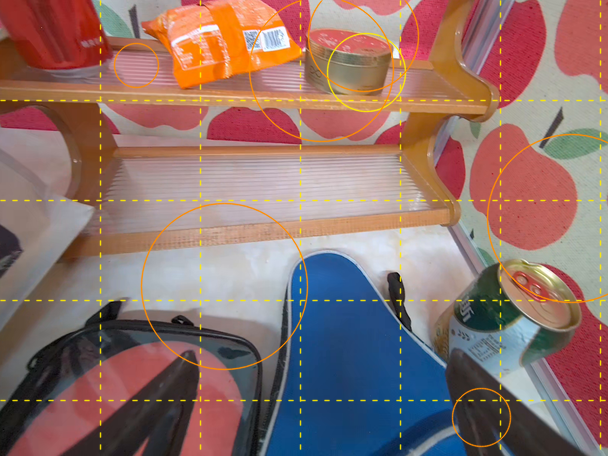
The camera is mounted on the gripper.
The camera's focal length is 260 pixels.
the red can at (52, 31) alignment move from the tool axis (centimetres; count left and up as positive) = +22.1, +12.5
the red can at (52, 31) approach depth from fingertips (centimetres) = 18.8
